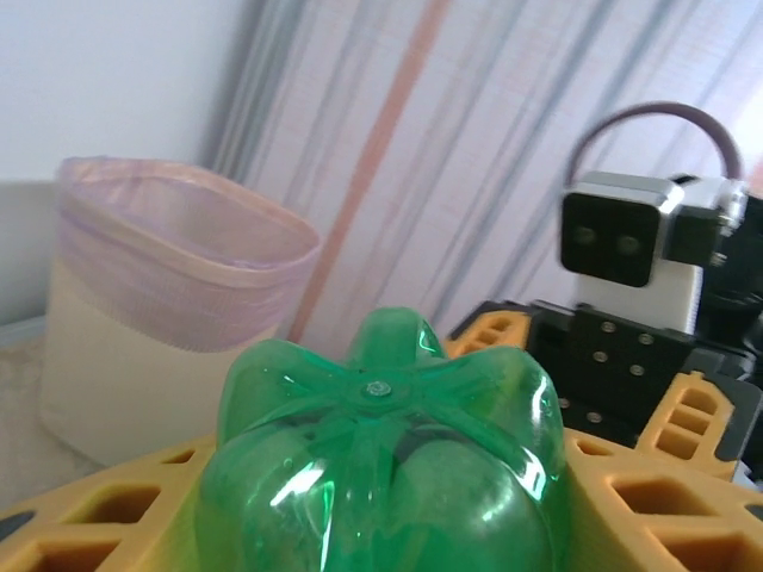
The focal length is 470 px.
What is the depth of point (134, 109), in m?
0.728
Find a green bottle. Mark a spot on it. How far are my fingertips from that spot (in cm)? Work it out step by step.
Where the fingertips would meet: pixel (380, 452), depth ≈ 9.4 cm
Green bottle: pixel (401, 458), depth ≈ 6.2 cm
Forward = object depth - fingertip depth = 6.2 - 9.4 = -3.2 cm
Right of the fingertips ≈ 0.2 cm
Down from the fingertips ≈ -1.1 cm
Total distance = √(forward² + right² + down²) = √((-3.2)² + 0.2² + (-1.1)²) = 3.4 cm
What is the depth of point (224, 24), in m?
0.793
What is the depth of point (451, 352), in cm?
20.1
